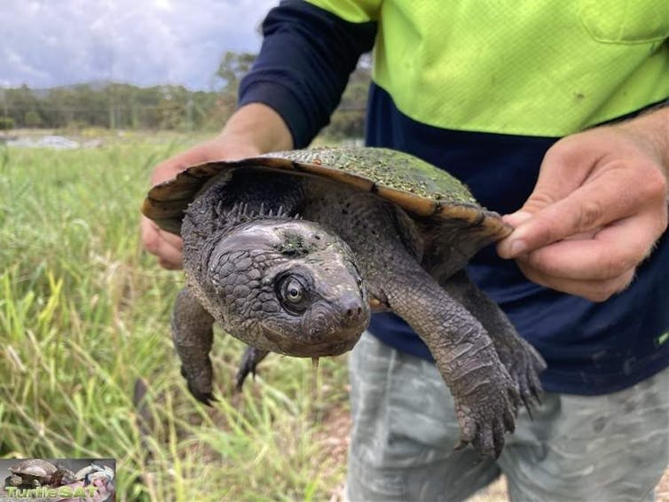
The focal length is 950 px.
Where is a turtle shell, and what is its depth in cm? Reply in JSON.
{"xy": [350, 171], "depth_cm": 54.4}
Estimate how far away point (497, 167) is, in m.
0.704
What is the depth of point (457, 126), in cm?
69.6
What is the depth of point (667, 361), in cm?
72.6
